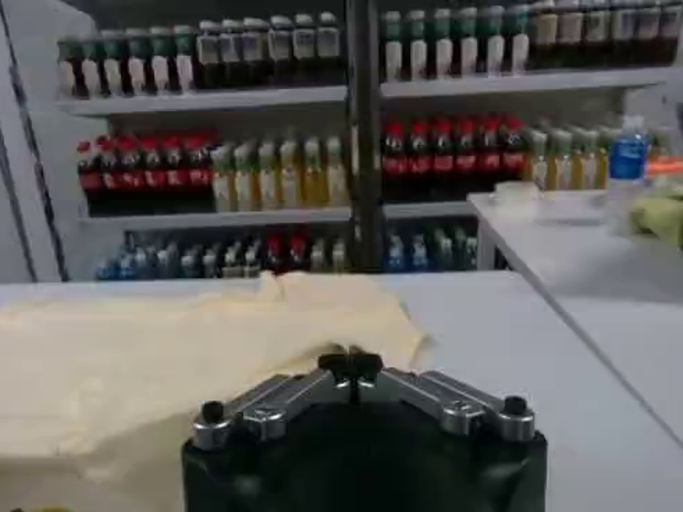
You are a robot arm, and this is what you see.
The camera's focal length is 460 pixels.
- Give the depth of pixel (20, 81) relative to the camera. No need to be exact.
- ~128 centimetres
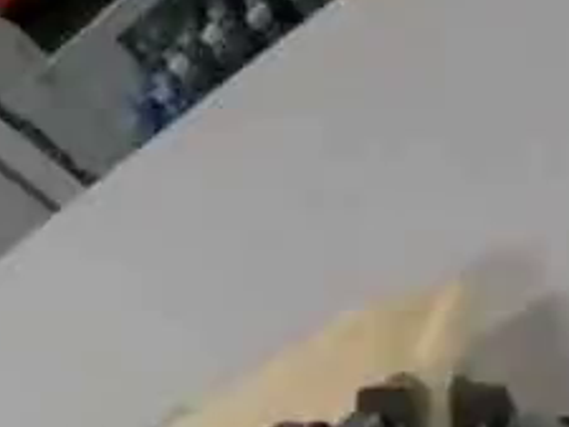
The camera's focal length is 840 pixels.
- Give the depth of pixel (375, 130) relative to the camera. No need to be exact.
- ~37 centimetres
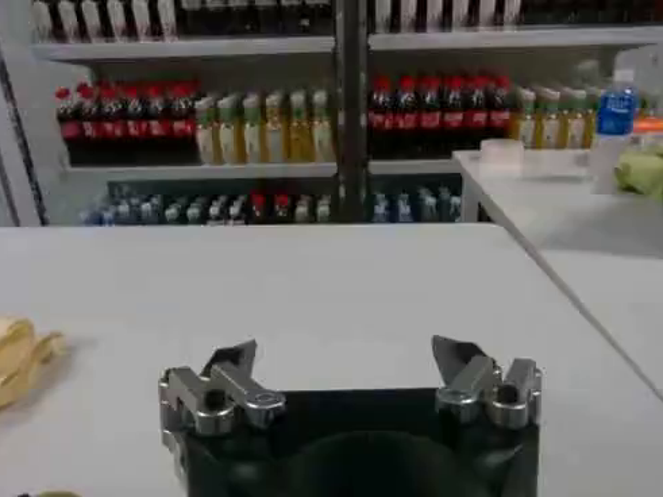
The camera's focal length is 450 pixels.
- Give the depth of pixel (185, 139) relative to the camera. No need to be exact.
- ~141 centimetres
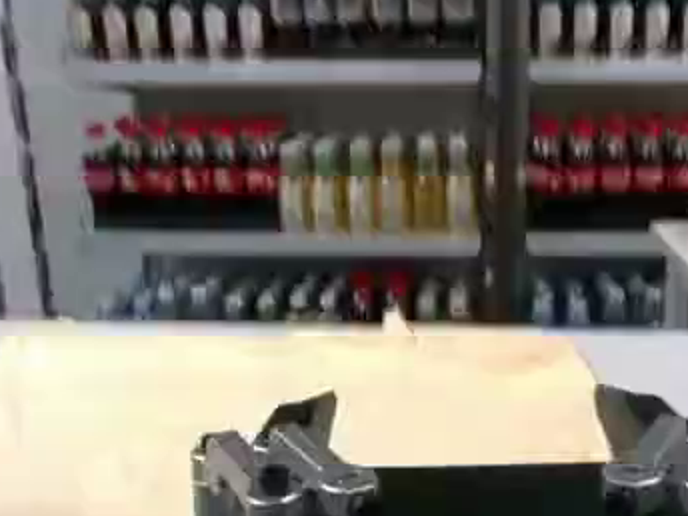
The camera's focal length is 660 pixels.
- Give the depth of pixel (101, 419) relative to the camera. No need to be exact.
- ~47 centimetres
